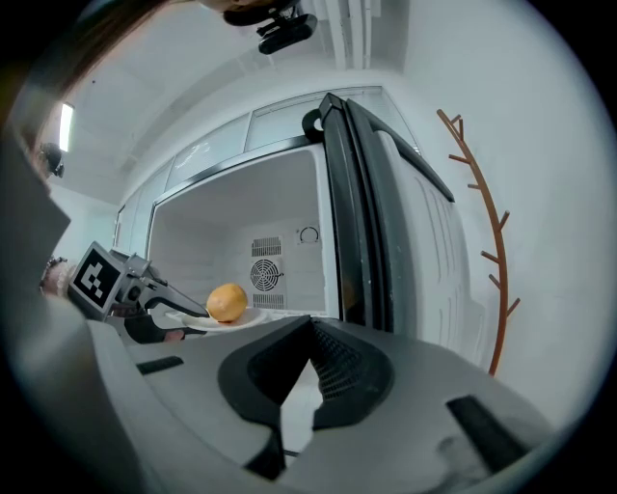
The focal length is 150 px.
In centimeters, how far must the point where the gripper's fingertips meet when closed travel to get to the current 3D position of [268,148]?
19.4

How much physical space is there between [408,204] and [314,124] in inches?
5.52

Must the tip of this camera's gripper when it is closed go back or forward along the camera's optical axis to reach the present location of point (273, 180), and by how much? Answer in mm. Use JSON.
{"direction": "forward", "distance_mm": 93}

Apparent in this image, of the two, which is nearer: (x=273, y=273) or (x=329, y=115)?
(x=329, y=115)

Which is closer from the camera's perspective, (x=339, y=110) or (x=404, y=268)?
(x=404, y=268)

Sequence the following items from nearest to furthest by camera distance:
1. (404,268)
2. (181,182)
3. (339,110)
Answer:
(404,268) → (339,110) → (181,182)

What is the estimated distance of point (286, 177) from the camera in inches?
7.57

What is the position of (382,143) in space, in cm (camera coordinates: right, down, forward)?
(6.1, -8.6, 10.1)

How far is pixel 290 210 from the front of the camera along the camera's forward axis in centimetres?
31.0

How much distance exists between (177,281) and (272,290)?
0.760 ft

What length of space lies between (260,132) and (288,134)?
24.7 cm

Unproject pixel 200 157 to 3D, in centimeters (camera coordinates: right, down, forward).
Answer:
(-98.3, -78.6, 100.8)

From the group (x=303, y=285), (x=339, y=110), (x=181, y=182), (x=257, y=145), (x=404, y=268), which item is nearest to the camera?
(x=404, y=268)

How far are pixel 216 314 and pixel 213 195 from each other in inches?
7.79

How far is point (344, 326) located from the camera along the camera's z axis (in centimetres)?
8.7

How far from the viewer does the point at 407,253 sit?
8.4 cm

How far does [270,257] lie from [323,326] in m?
0.296

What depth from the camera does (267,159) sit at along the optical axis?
162mm

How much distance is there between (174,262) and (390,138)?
43.8 cm

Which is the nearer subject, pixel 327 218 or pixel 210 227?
pixel 327 218

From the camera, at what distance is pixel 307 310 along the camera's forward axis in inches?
12.76

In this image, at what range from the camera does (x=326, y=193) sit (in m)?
0.137

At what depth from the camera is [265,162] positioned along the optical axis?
0.545 feet

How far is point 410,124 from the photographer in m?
0.604

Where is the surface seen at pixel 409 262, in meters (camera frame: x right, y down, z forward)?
(0.064, 0.011, 0.083)

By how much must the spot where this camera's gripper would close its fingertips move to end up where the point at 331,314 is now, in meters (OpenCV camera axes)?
(0.026, 0.007, 0.012)

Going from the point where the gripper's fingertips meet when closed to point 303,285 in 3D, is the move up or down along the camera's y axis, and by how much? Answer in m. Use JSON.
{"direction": "down", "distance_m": 0.041}
